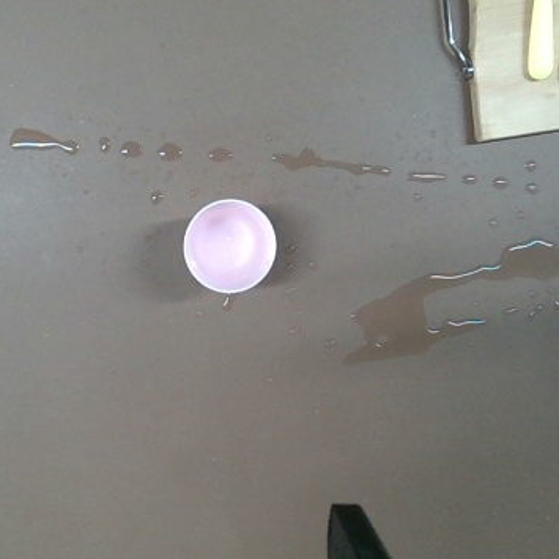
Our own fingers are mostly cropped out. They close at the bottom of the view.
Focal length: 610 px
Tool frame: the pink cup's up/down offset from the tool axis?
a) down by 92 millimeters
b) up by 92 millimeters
b
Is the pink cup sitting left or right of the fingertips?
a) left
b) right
b
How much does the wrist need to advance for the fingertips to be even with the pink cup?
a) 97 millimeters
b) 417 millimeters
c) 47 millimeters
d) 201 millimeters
b
